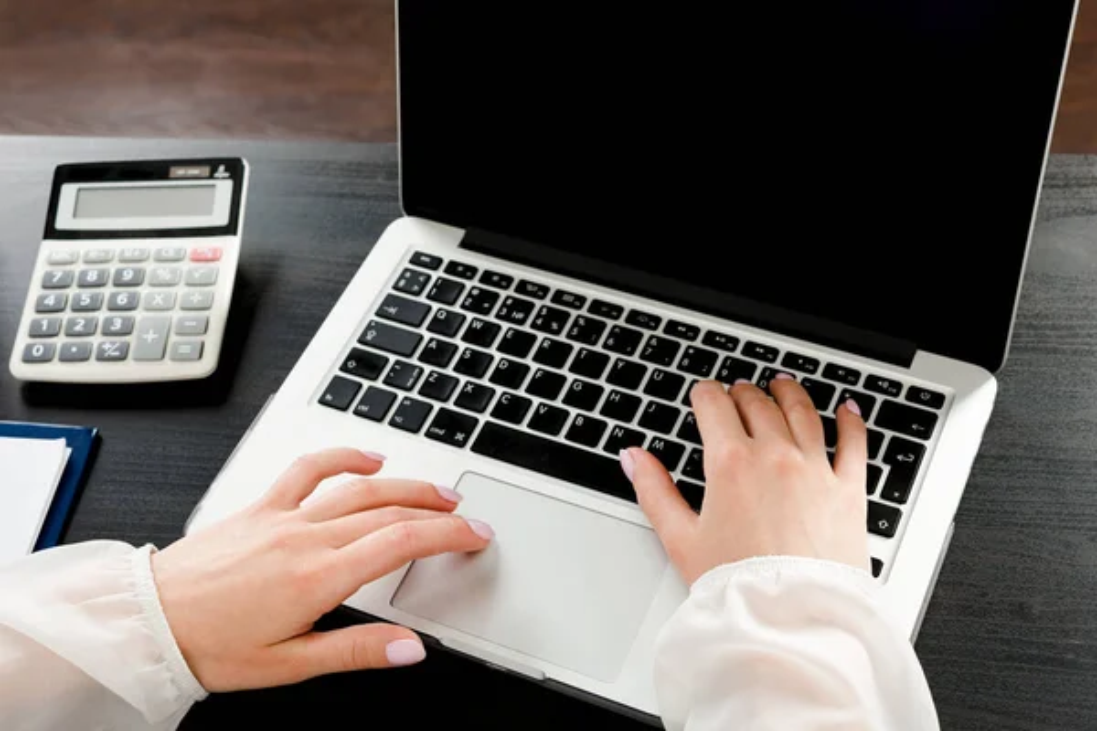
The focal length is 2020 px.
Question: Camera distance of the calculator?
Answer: About 0.987 metres.

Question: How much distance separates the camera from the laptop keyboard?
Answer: About 0.919 metres.

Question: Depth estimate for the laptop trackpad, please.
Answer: About 0.861 metres.

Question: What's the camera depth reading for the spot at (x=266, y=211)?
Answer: About 1.059 metres.

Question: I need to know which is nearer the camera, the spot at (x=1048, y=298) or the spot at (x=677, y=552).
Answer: The spot at (x=677, y=552).

